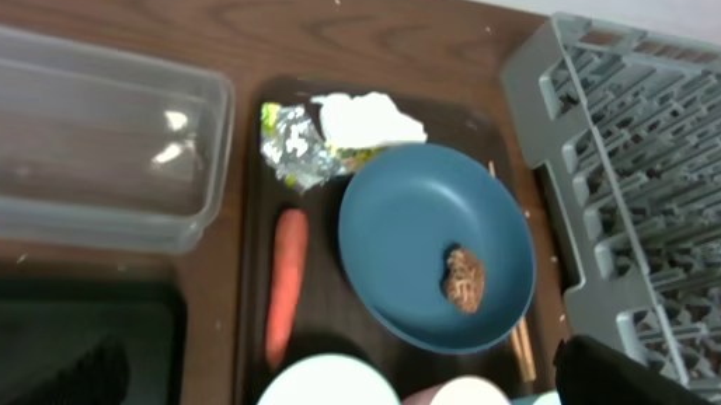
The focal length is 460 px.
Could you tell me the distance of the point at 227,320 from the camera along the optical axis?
380 mm

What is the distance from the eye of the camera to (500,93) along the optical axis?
0.612 meters

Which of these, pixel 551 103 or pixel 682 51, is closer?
pixel 551 103

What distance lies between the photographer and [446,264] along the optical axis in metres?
0.461

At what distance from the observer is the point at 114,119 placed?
0.399 metres

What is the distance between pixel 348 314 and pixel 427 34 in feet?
1.293

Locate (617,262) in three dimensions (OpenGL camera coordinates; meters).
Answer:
(0.259, -0.061, -0.466)

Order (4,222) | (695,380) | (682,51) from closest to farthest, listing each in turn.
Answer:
(4,222)
(695,380)
(682,51)

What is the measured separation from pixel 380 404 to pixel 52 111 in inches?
14.58

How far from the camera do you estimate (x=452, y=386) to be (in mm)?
339

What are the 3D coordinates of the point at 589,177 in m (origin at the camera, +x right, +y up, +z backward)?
(0.249, 0.028, -0.501)

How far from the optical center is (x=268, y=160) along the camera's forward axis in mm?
434

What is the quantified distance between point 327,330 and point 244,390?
0.085 meters

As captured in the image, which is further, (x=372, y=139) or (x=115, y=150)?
(x=372, y=139)

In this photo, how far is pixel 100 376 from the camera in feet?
0.272

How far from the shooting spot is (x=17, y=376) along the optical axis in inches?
12.37

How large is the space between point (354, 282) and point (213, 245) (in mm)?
128

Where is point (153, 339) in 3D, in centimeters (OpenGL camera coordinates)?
(-16.4, -10.8, -35.3)

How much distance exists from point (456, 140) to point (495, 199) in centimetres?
10.0

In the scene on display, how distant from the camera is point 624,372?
0.077 metres

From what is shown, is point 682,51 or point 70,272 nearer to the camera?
point 70,272

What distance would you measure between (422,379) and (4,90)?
0.434m

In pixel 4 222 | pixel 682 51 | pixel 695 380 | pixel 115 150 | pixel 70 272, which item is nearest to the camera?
pixel 4 222
